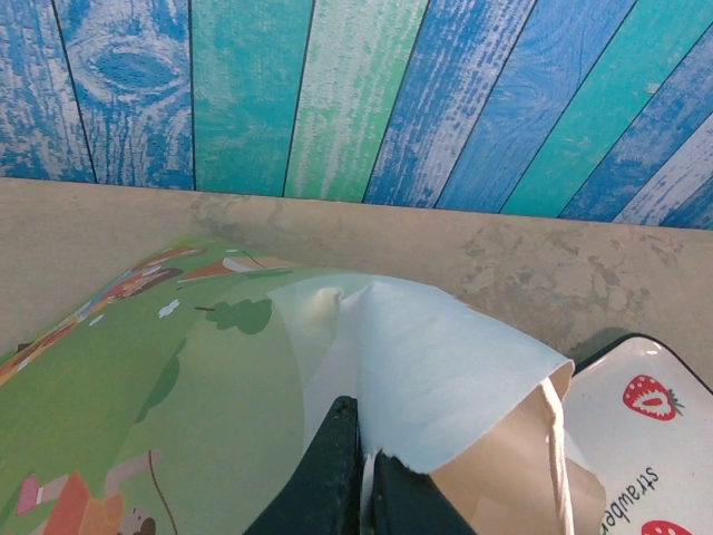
1. What is the distance between the camera and the spot at pixel (x=227, y=44) in cm? Just the number.
36.3
2. What is the distance between the camera and the spot at pixel (x=681, y=468) in cm? Just the number.
38.4
3. What is the distance between the camera and the spot at pixel (x=218, y=151) in cm? Just the number.
43.9
4. What is the distance between the camera and the spot at pixel (x=51, y=142) in cm? Just the number.
40.2
5. What is the distance between the camera and the spot at pixel (x=441, y=253) in cm? Just the number.
48.3
